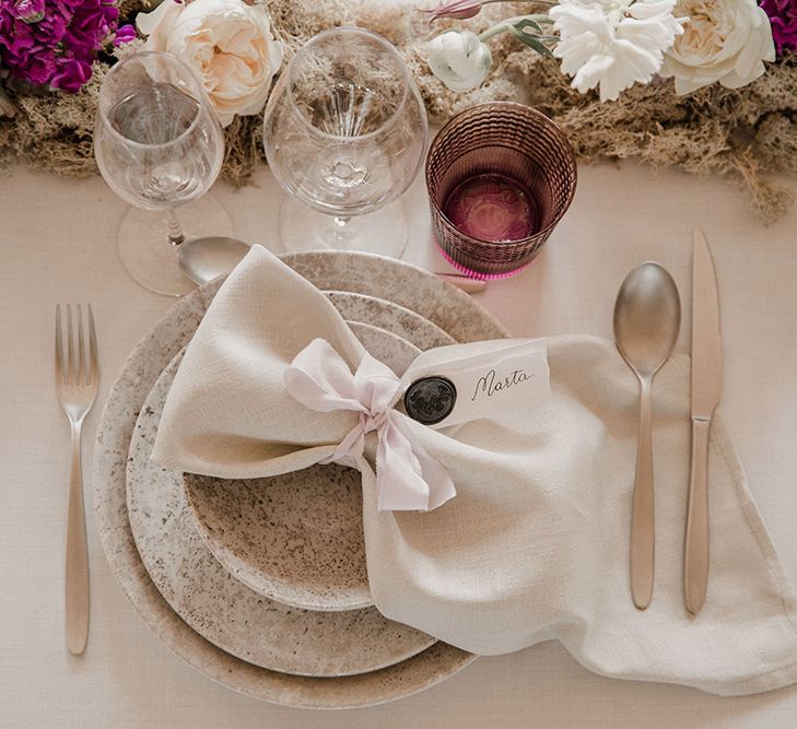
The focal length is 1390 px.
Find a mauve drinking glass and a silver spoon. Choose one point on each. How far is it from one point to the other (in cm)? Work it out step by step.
Mauve drinking glass: pixel (499, 187), depth: about 85.4 cm
Silver spoon: pixel (644, 356), depth: about 81.2 cm
Offset across the image: about 13.3 cm
Depth offset = 85.4 - 81.2 = 4.2 cm
Total distance = sqrt(offset across the image^2 + depth offset^2) = sqrt(13.3^2 + 4.2^2) = 13.9 cm
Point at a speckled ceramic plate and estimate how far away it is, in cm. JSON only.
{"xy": [115, 504], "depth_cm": 76.0}
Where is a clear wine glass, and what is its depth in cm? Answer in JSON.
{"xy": [160, 165], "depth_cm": 75.0}
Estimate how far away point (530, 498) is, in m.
0.731
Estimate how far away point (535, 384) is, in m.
0.743
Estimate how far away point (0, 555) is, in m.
0.796
